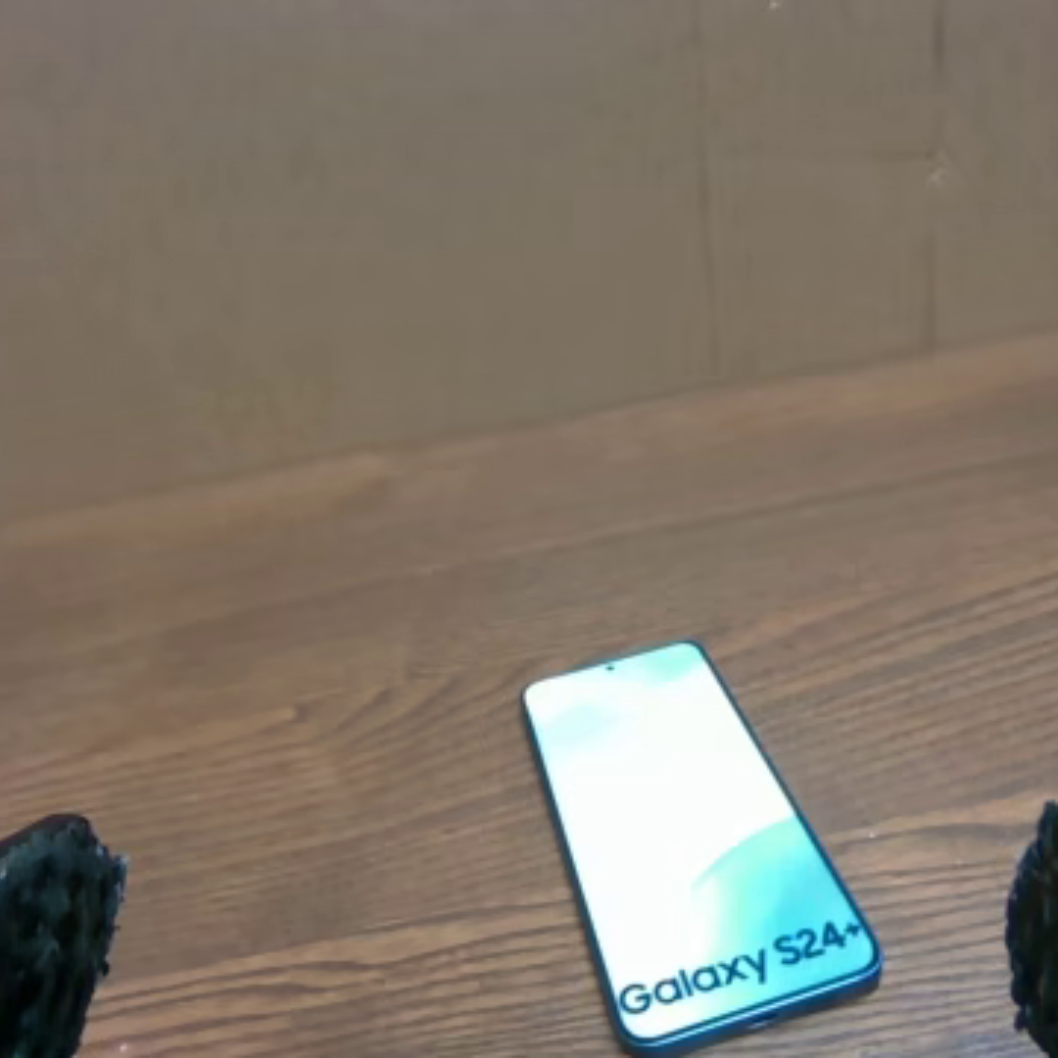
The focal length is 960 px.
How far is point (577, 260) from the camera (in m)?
0.592
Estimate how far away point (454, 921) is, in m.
0.300
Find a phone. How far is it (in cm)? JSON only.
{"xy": [733, 941], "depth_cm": 27.0}
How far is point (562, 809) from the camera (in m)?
0.323
